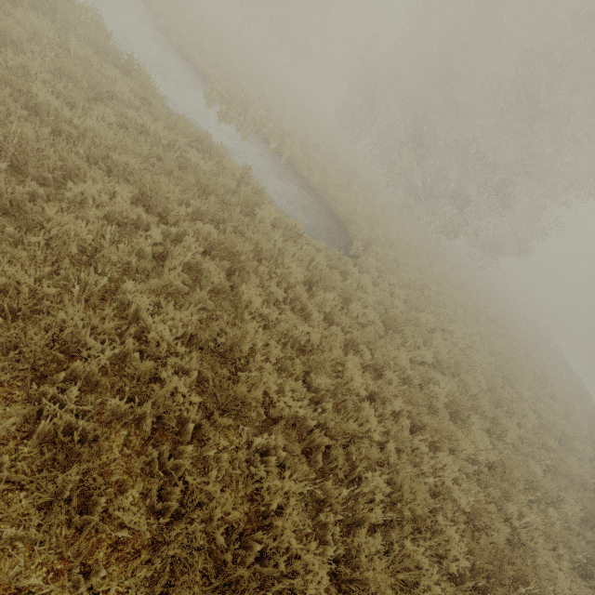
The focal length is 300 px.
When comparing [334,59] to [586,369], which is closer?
[334,59]

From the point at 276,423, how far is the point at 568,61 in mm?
21776

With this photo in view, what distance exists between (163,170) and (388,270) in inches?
328

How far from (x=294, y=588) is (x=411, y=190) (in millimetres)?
23561

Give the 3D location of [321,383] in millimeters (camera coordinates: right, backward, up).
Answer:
(393, -4938, -1427)

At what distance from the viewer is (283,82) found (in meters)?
28.6

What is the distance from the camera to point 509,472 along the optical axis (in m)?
6.70

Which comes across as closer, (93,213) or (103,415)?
(103,415)

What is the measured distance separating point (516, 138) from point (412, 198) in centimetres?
658

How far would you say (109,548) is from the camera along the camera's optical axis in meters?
2.52

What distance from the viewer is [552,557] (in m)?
6.19

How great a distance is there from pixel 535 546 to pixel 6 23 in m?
13.8

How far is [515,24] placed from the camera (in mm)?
18672

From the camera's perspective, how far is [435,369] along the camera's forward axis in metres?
8.62

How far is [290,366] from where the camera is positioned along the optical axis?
499 cm

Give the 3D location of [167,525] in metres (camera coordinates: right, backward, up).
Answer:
(-1.25, -2.86, -2.19)

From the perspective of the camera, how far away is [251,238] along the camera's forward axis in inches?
243

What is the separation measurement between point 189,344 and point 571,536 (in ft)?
30.1

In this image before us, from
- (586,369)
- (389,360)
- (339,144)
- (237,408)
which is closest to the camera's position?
(237,408)

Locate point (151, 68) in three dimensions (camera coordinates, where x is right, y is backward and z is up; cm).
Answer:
(-523, -1062, 818)

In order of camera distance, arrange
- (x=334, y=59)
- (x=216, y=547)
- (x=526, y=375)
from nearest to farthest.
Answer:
(x=216, y=547) → (x=526, y=375) → (x=334, y=59)

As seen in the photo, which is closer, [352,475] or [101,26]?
[352,475]
